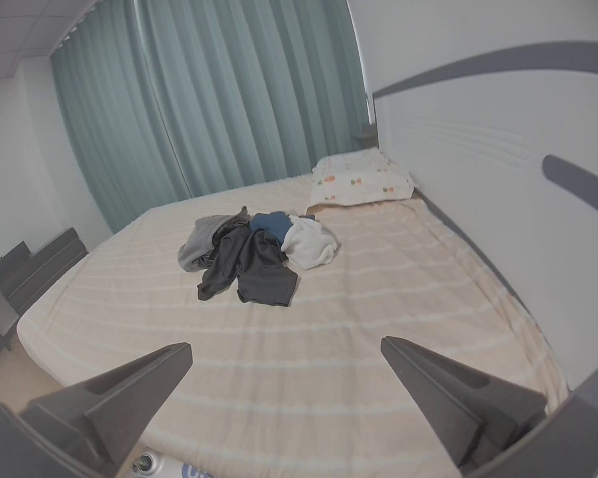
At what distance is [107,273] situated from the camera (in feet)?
2.381

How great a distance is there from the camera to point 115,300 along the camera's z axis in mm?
552

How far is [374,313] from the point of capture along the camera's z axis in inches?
15.19

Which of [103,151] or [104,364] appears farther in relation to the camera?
[103,151]

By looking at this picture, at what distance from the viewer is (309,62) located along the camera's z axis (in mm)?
1258

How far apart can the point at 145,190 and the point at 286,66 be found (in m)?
1.861

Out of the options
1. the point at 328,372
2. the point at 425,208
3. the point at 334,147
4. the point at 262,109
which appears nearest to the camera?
the point at 328,372

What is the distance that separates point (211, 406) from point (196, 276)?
0.413 m

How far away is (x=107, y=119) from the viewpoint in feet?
4.747

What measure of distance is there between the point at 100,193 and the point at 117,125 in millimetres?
1012

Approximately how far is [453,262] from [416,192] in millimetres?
405

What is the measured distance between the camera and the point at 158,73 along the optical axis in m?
1.260

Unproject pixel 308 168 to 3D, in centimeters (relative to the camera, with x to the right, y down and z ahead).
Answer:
(8.3, -58.3, 167.5)

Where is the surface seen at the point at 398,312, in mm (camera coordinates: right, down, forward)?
(196, 142, 374)

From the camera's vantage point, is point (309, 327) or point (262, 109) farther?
point (262, 109)

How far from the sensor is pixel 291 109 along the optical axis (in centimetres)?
143.5

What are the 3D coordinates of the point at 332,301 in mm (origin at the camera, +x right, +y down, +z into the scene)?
(72, 133, 434)

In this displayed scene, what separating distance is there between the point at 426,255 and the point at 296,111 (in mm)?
1430

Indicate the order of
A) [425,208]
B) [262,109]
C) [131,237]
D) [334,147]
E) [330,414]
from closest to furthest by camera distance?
[330,414]
[425,208]
[131,237]
[262,109]
[334,147]

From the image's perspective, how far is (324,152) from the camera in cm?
164.7

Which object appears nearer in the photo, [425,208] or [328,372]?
[328,372]

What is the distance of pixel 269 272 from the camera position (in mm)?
519

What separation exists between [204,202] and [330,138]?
43.45 inches
